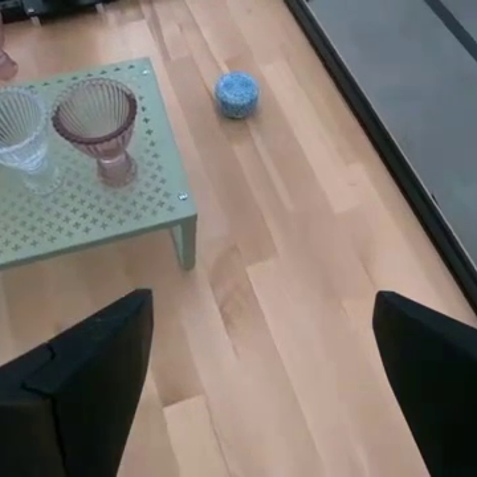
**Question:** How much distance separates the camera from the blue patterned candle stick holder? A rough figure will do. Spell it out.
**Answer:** Twenty-four inches

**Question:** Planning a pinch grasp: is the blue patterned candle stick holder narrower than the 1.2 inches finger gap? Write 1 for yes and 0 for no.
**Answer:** 0

